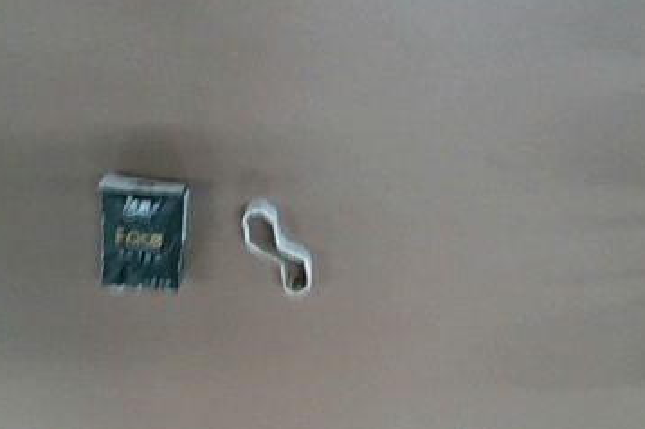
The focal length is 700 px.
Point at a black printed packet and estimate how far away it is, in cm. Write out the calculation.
Location: (145, 209)
Endpoints: (141, 290), (144, 178)
Span in pixels = √((144 - 141)² + (290 - 178)²) = 112 px
Actual span ≈ 7.3 cm
Distance = focal length × actual span / span in pixels = 700 × 7.3 / 112 = 45.6 cm
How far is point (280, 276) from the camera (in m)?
0.486
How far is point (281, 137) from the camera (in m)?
0.450
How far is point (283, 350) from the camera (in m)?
0.506
